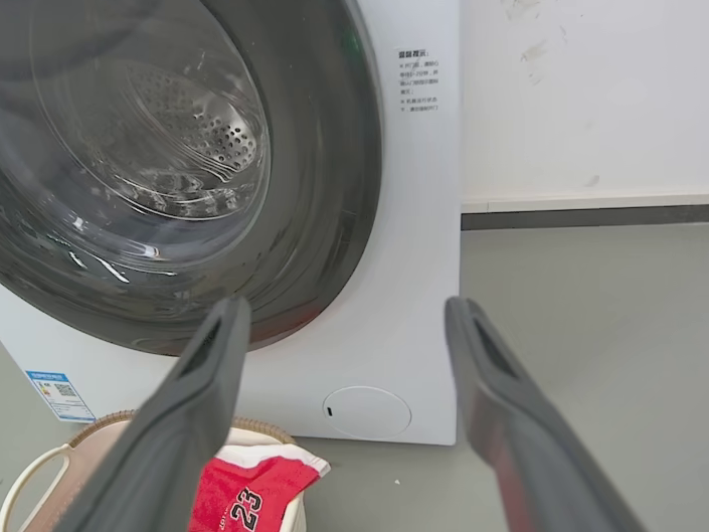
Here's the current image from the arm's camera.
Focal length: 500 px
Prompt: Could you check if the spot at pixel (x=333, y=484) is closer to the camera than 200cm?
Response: yes

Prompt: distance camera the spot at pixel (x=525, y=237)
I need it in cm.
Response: 108.1cm

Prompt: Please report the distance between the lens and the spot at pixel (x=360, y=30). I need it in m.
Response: 0.335m

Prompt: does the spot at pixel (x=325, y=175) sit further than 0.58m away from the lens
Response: no

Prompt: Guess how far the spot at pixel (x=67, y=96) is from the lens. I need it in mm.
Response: 469mm

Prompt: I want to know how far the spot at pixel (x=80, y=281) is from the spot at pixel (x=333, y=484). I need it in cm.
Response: 40.5cm

